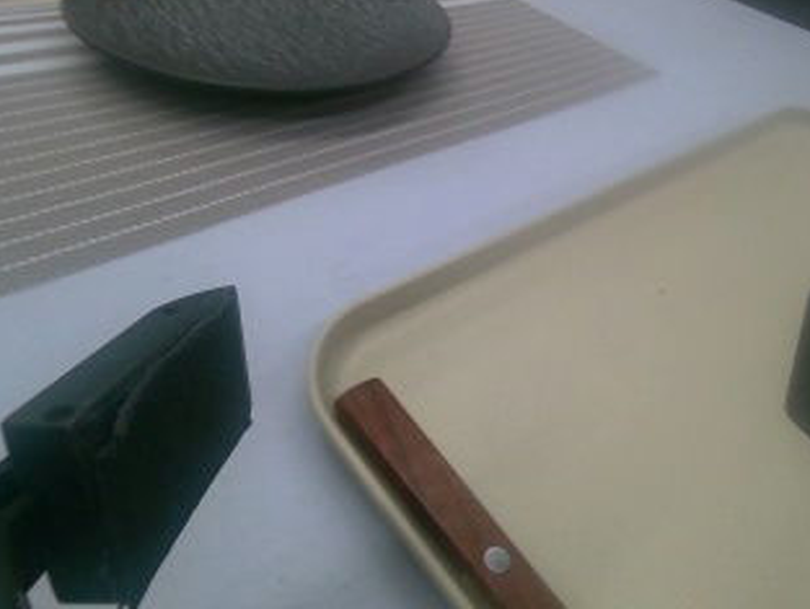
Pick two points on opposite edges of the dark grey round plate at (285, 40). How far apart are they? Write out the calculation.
Actual size: about 18.3 cm
Edges: (84, 40), (448, 40)
Size in pixels = 448 - 84 = 364 px
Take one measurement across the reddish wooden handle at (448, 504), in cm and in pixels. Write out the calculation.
Actual size: about 1.4 cm
Edges: (423, 525), (467, 489)
Size in pixels = sqrt((467 - 423)^2 + (525 - 489)^2) = 57 px
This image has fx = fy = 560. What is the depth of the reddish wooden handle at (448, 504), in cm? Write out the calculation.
Depth = focal length * actual size / size in pixels = 560 * 1.4 / 57 = 13.8 cm
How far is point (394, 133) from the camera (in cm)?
28.8
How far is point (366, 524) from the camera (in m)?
0.149
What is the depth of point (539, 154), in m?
0.299
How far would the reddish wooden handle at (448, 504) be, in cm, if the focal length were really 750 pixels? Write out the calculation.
Depth = focal length * actual size / size in pixels = 750 * 1.4 / 57 = 18.4 cm
